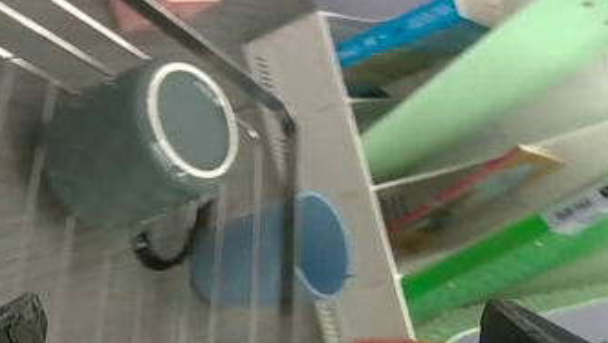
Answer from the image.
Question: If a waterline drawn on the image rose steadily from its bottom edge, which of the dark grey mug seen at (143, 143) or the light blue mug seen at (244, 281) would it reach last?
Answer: the dark grey mug

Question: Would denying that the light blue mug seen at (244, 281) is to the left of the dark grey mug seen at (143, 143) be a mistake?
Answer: no

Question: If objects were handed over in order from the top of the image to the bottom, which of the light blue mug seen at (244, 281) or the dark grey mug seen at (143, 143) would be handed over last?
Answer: the light blue mug

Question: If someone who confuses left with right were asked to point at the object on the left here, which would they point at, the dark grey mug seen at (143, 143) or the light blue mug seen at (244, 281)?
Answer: the light blue mug

